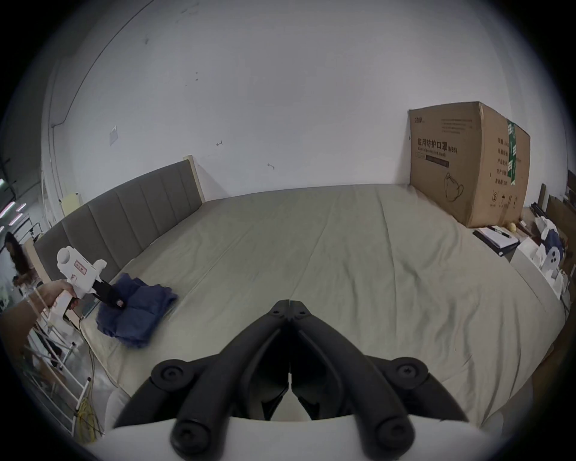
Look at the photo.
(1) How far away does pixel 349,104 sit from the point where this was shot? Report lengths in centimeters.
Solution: 78.9 cm
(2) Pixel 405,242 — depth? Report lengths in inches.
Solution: 17.2 in
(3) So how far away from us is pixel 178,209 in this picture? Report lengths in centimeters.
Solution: 95.3 cm
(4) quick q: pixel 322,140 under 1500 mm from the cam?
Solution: yes
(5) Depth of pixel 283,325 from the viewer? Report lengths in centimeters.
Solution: 8.0 cm
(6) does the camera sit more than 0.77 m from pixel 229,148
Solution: yes
